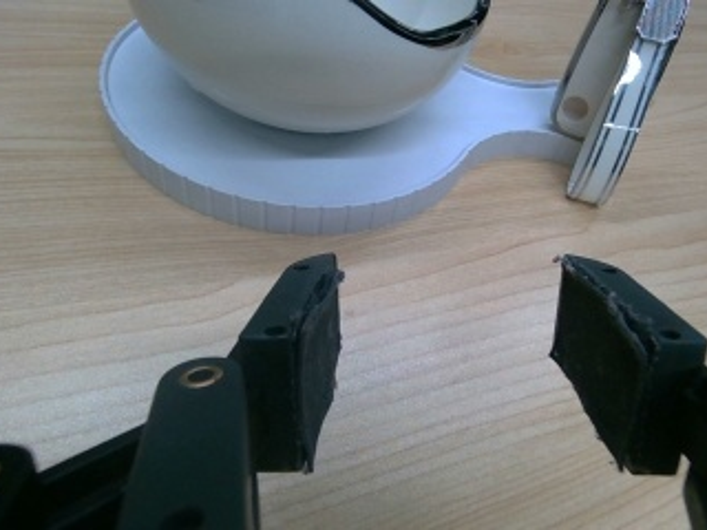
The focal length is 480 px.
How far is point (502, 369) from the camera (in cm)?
16.8
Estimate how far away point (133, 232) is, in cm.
17.1
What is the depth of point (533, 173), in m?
0.239
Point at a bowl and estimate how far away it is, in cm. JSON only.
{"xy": [299, 56], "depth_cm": 14.5}
